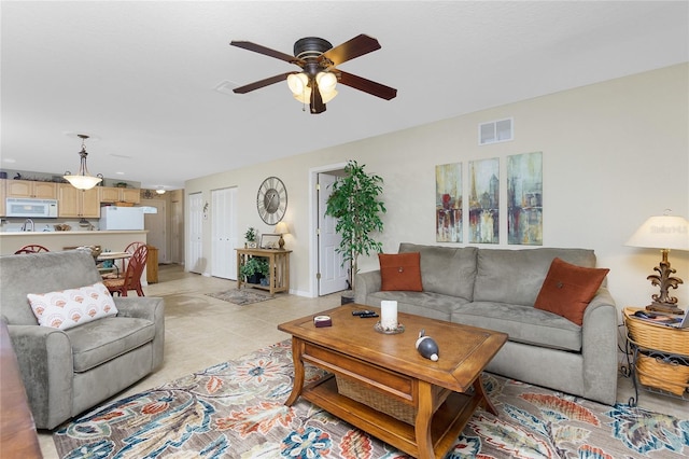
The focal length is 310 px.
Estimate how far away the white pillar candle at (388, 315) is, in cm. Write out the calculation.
Edges: (389, 300), (389, 330)
True size ≈ 19.1 cm
Apparent size = 330 - 300 = 30 px
Distance from the camera = focal length × true size / apparent size = 310 × 19.1 / 30 = 197.4 cm
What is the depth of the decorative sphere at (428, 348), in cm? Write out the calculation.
Edges: (427, 336), (427, 359)
True size ≈ 11.8 cm
Apparent size = 359 - 336 = 23 px
Distance from the camera = focal length × true size / apparent size = 310 × 11.8 / 23 = 159.0 cm
